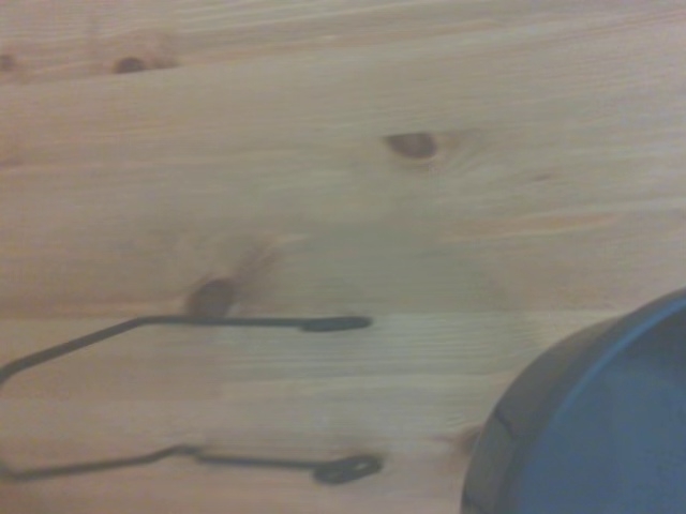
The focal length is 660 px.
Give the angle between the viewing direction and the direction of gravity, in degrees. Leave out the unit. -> 13
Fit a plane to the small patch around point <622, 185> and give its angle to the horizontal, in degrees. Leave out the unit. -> 0
